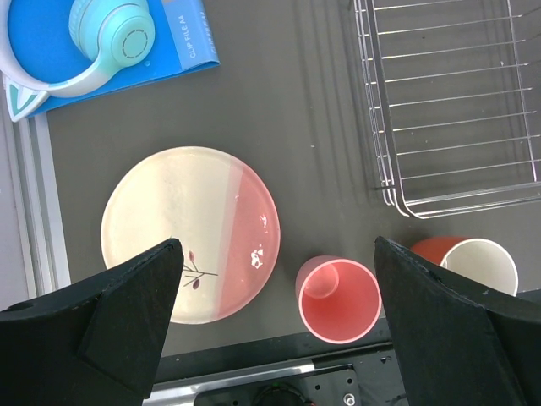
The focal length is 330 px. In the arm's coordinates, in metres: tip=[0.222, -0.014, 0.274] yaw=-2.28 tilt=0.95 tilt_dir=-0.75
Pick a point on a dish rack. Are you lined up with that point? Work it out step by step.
Dish rack: at (451, 69)
Where the gripper would land if lowered vertically: (266, 235)
Gap right in the image: about 0.240 m
Gap up in the image: about 0.214 m
Image right, in the arm's axes = (cos(yaw), sin(yaw)) = (cos(-2.28), sin(-2.28)) = (-0.651, -0.759)
Image up, in the arm's axes = (-sin(yaw), cos(yaw)) = (0.759, -0.651)
Move = gap right * image right + gap up * image up = 0.240 * (-0.651, -0.759) + 0.214 * (0.759, -0.651) = (0.006, -0.321) m
New position = tip + move = (0.222, -0.014) + (0.006, -0.321) = (0.228, -0.335) m
Distance to move = sqrt(0.006^2 + (-0.321)^2) = 0.321 m
Lined up (within 0.02 m)? 0.321 >= 0.02, so no
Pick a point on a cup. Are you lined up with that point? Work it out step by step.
Cup: at (479, 260)
Where the gripper would land if lowered vertically: (266, 235)
Gap right in the image: about 0.226 m
Gap up in the image: about -0.025 m
Image right, in the arm's axes = (cos(yaw), sin(yaw)) = (cos(-2.28), sin(-2.28)) = (-0.651, -0.759)
Image up, in the arm's axes = (-sin(yaw), cos(yaw)) = (0.759, -0.651)
Move = gap right * image right + gap up * image up = 0.226 * (-0.651, -0.759) + (-0.025) * (0.759, -0.651) = (-0.166, -0.155) m
New position = tip + move = (0.222, -0.014) + (-0.166, -0.155) = (0.056, -0.169) m
Distance to move = sqrt((-0.166)^2 + (-0.155)^2) = 0.227 m
Lined up (within 0.02 m)? 0.227 >= 0.02, so no
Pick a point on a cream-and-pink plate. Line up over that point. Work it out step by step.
Cream-and-pink plate: at (196, 194)
Where the gripper would land if lowered vertically: (266, 235)
Gap right in the image: about -0.084 m
Gap up in the image: about 0.049 m
Image right, in the arm's axes = (cos(yaw), sin(yaw)) = (cos(-2.28), sin(-2.28)) = (-0.651, -0.759)
Image up, in the arm's axes = (-sin(yaw), cos(yaw)) = (0.759, -0.651)
Move = gap right * image right + gap up * image up = -0.084 * (-0.651, -0.759) + 0.049 * (0.759, -0.651) = (0.092, 0.032) m
New position = tip + move = (0.222, -0.014) + (0.092, 0.032) = (0.314, 0.018) m
Distance to move = sqrt(0.092^2 + 0.032^2) = 0.097 m
Lined up already (within 0.02 m)? 0.097 >= 0.02, so no
